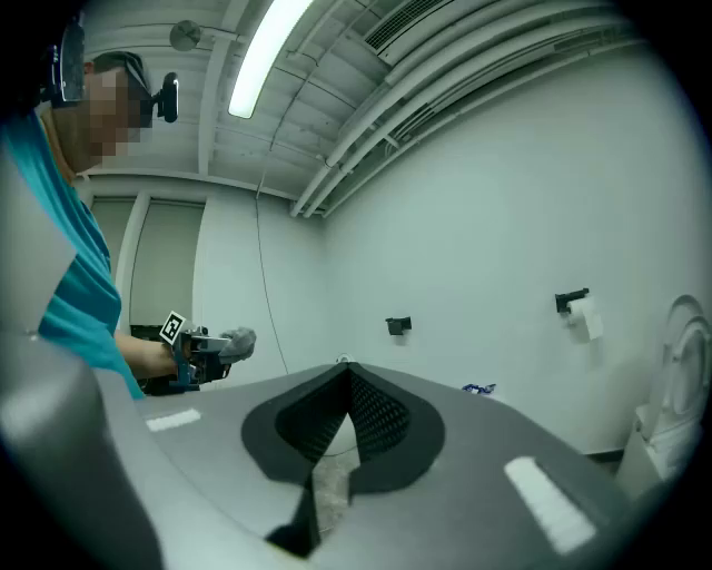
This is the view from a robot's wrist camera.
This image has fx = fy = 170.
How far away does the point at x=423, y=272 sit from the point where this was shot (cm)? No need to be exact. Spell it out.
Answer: One hundred twenty centimetres
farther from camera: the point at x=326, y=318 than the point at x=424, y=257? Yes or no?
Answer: Yes
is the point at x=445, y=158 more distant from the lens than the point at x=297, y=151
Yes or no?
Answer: No
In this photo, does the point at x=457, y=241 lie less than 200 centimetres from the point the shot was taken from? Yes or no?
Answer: Yes
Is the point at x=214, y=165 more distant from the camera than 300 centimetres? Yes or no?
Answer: No
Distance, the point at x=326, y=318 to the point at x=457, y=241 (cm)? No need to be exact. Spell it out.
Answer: One hundred sixty-seven centimetres
